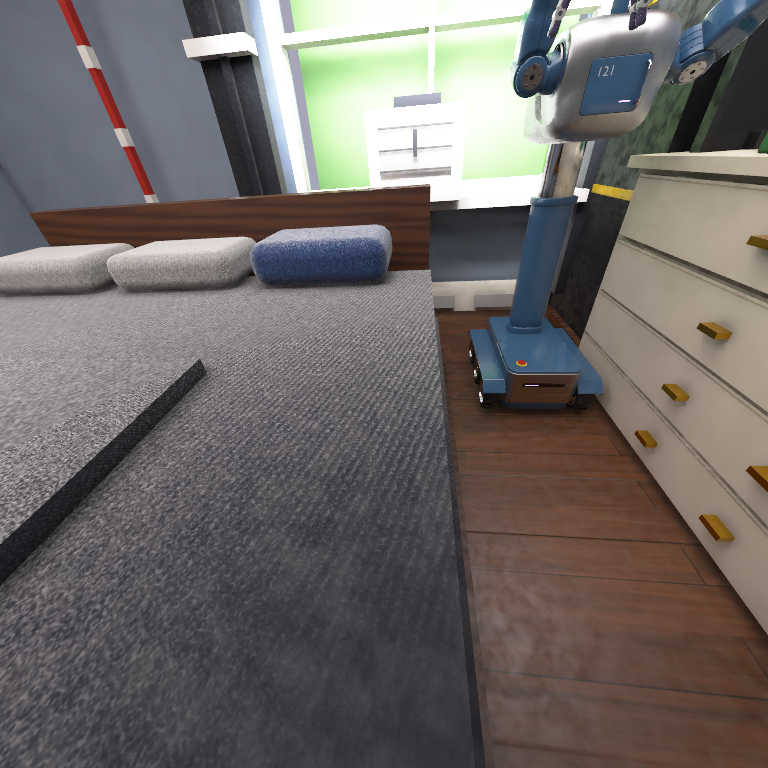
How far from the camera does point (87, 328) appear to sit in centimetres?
99.0

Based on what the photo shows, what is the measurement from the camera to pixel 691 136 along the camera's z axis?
3.946 feet

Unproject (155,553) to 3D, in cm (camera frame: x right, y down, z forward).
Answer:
(-28.7, 21.3, 38.8)

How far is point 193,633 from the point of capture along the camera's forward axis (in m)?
0.32

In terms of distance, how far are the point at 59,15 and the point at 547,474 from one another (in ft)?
11.86

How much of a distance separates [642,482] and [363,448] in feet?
4.10

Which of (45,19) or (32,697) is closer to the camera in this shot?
(32,697)

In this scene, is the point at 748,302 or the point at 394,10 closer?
the point at 748,302

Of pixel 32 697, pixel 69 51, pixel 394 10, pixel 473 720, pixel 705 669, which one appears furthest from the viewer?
pixel 69 51

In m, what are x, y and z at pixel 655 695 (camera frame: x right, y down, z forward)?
(0.641, 0.735, 0.728)

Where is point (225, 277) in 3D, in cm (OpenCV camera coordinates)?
(-60.7, -40.8, 118.3)

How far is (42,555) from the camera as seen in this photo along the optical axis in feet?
1.30

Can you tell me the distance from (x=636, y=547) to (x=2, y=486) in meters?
1.51

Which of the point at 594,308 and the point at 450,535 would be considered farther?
the point at 594,308

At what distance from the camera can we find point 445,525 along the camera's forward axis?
0.39m

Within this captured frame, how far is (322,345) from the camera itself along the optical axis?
798mm

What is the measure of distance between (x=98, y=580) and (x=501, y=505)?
3.653ft

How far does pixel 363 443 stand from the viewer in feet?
1.69

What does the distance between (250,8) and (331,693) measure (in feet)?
9.34

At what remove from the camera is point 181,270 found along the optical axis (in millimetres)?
1173

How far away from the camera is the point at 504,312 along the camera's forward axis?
8.079ft

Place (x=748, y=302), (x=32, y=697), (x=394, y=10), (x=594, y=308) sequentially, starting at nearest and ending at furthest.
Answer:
(x=32, y=697) → (x=748, y=302) → (x=594, y=308) → (x=394, y=10)

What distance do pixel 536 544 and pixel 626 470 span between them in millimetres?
535
